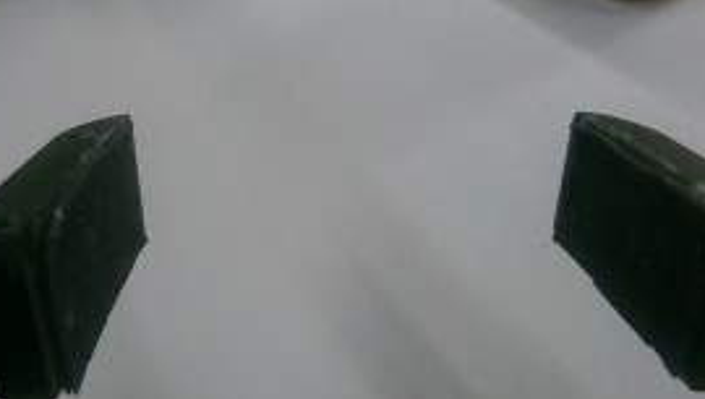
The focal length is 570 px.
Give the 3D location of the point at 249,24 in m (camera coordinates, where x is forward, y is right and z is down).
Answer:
(0.267, -0.050, -0.085)

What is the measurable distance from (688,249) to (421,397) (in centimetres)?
9.5

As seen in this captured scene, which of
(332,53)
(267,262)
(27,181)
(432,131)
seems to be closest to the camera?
(27,181)

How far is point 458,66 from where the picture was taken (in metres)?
0.23

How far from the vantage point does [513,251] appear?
179 mm

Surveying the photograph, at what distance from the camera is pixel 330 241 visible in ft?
0.62

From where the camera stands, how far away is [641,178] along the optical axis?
3.42 inches

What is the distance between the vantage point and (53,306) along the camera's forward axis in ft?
0.22

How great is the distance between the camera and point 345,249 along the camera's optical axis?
188 millimetres

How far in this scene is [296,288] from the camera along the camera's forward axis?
0.597 ft

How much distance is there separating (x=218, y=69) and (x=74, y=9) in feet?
0.38

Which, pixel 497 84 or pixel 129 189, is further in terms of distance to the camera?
pixel 497 84

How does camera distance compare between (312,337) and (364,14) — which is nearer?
(312,337)

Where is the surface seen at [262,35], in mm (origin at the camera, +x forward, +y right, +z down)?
(260, -42, -77)

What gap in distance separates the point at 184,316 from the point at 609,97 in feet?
0.55

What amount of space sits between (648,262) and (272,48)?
7.90 inches

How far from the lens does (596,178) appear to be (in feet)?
0.32

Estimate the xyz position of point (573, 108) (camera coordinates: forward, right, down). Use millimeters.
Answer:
(209, 79, -33)

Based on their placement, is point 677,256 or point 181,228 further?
point 181,228

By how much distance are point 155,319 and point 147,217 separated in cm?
4.2

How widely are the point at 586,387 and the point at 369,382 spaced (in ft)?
0.18

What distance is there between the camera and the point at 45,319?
68 millimetres

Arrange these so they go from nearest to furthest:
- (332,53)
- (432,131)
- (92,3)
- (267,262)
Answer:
(267,262) < (432,131) < (332,53) < (92,3)
